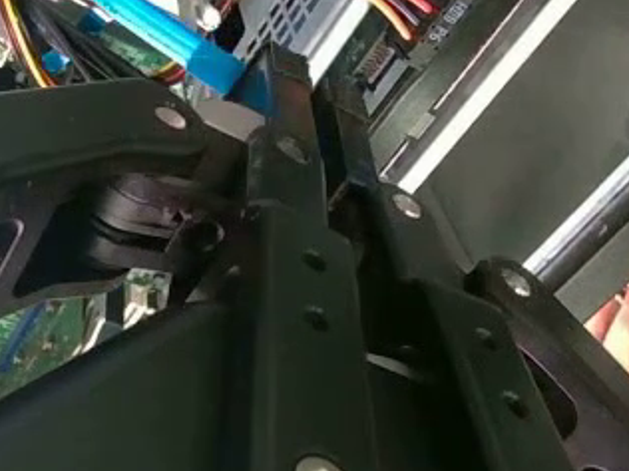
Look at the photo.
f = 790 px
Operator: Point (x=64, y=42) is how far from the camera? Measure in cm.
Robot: 25.5
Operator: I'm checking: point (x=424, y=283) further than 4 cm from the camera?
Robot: Yes.
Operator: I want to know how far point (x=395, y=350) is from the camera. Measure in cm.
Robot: 10.8
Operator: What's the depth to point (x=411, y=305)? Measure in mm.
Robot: 108
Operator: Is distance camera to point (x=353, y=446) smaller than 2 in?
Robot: No.
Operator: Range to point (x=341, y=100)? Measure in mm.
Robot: 156
